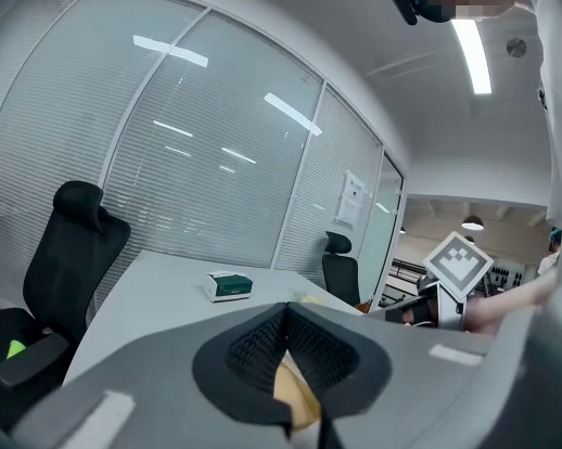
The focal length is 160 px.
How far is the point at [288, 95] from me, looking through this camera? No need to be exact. 101 cm.
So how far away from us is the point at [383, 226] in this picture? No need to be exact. 207 cm.
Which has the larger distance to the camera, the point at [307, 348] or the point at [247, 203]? The point at [247, 203].
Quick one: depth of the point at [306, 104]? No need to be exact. 110 cm.
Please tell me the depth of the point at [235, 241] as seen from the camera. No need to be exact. 98 cm.
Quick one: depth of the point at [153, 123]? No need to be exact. 64 cm.
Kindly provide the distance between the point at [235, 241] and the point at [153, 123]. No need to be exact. 81 cm.
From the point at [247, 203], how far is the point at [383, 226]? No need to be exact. 198 cm.
